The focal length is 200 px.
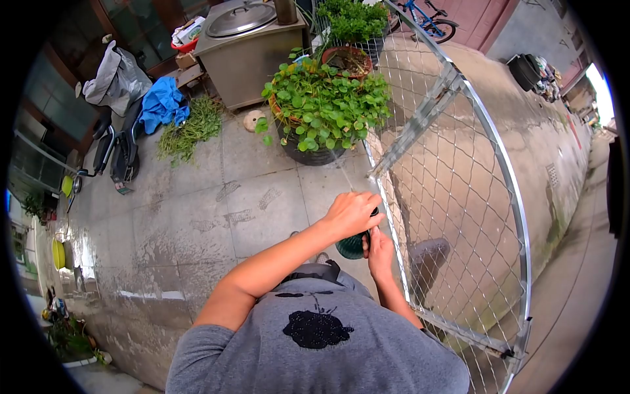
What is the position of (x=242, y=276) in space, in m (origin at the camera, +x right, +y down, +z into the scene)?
(-0.133, 0.163, 0.322)

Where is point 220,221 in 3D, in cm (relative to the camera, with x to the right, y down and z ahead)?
(-74.8, 27.5, 143.8)

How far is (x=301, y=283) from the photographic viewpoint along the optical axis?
387 millimetres

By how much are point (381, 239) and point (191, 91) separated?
219.0cm

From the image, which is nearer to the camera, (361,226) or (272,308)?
(272,308)

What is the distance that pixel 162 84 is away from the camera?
140.7 centimetres

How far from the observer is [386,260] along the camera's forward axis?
0.40 metres

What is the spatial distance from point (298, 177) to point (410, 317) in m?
1.31

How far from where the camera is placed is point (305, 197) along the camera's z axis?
1498mm

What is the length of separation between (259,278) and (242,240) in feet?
3.96

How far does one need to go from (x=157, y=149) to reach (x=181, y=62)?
0.97 meters

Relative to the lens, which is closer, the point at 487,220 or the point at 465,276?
the point at 465,276

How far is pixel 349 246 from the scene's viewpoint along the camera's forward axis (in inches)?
20.43

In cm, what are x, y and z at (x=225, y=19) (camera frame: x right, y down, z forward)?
(-65.0, -120.9, 97.0)

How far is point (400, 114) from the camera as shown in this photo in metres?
1.85

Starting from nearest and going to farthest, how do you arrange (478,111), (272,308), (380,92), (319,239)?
(272,308) → (319,239) → (478,111) → (380,92)

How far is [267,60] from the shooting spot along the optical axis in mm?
1189

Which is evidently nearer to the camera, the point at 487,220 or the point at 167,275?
the point at 167,275

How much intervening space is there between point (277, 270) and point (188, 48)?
2239 mm

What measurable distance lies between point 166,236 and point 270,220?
1.02 metres

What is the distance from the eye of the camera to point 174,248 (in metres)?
1.34

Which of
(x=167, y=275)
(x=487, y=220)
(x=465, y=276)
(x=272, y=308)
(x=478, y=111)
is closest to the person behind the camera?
(x=272, y=308)

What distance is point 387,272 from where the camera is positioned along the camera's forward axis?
39.8 centimetres
